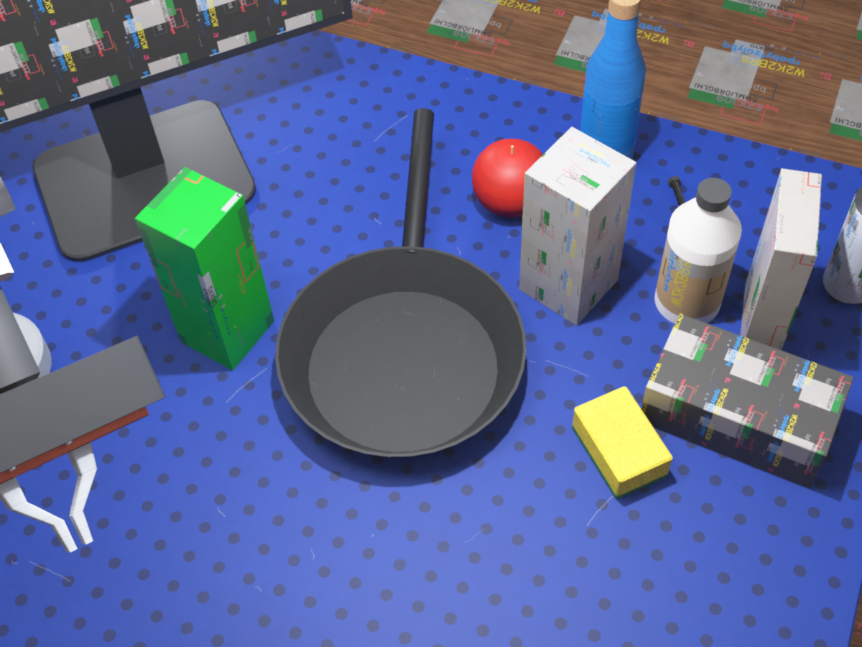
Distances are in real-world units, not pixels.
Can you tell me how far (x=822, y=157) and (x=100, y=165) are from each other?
1360 mm

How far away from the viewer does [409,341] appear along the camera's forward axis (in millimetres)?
1192

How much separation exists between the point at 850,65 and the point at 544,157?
142.6cm

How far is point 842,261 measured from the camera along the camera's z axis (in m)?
1.16

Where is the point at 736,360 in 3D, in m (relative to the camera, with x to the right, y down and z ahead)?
(0.281, 0.034, 1.096)

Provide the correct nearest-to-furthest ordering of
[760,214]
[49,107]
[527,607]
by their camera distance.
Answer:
[527,607], [49,107], [760,214]

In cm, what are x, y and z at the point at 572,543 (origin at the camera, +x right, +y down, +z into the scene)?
(12.7, 19.7, 106.9)

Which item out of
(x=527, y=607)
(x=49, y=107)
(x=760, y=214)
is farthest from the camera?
(x=760, y=214)

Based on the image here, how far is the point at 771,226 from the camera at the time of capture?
3.527 ft

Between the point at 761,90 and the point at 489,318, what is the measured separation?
128.1cm

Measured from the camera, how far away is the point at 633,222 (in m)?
1.27

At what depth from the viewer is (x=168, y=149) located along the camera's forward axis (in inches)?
52.83

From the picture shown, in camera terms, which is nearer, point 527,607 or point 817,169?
point 527,607

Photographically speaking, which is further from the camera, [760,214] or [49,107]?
[760,214]

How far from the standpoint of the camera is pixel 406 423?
113.9 centimetres

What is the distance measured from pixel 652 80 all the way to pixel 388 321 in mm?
1257

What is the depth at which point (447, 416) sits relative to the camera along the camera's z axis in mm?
1142

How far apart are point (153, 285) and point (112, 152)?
0.524 feet

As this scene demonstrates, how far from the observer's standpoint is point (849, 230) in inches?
44.58

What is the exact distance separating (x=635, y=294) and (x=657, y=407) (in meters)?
0.16

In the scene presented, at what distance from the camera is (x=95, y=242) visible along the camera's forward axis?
127.0 centimetres

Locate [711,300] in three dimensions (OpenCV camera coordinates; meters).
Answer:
(0.273, -0.022, 1.164)
